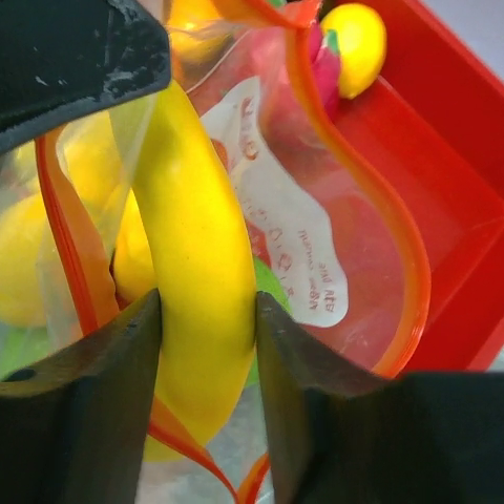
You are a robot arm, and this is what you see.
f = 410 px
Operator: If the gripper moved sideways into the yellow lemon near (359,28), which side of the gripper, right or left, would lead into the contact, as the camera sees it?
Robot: right
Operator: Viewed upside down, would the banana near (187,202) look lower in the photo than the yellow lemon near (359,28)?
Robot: no
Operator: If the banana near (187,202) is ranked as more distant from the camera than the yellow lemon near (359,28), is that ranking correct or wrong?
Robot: wrong
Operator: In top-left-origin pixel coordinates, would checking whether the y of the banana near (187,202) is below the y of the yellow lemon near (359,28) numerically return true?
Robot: no
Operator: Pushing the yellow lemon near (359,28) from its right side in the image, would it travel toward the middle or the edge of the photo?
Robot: the middle
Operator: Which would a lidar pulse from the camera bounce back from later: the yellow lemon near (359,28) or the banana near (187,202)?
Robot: the yellow lemon
